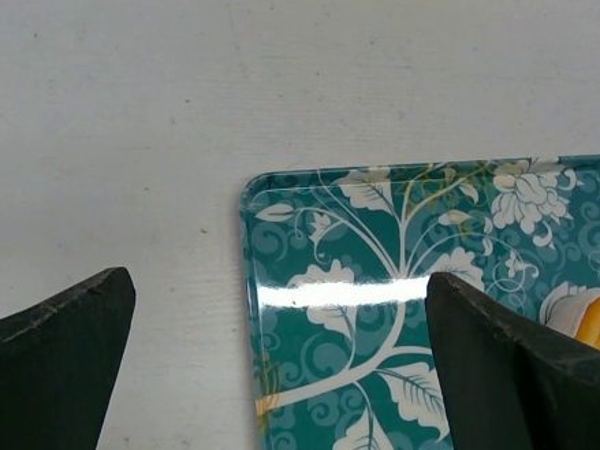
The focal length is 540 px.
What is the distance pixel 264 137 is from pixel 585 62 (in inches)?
11.12

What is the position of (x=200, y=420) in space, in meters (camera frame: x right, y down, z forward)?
(-0.061, 0.119, 0.326)

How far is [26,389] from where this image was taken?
3.56 inches

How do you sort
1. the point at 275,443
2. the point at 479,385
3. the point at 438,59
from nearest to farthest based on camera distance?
the point at 479,385, the point at 275,443, the point at 438,59

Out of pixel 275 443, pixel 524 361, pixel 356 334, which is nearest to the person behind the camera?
pixel 524 361

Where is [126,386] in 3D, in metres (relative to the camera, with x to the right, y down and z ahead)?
(-0.105, 0.098, 0.323)

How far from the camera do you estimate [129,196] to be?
353mm

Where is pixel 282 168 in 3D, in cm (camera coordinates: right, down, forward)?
(-1.3, -3.9, 37.7)

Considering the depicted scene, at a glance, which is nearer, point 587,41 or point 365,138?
point 365,138

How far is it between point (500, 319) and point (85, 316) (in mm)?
87

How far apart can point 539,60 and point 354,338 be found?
0.277 meters

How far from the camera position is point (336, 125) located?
0.392 m

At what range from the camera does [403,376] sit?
35.0 cm

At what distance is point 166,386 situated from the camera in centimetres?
32.8

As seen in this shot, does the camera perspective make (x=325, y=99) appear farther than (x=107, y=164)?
Yes

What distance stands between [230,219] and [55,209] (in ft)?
0.368

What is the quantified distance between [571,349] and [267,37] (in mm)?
357

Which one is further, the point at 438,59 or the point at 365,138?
the point at 438,59

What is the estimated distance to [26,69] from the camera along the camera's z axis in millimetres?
363

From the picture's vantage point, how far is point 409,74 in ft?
1.357

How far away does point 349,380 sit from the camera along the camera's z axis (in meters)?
0.344

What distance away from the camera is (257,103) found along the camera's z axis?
0.386 metres

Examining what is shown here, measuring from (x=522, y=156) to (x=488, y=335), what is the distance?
1.131 feet
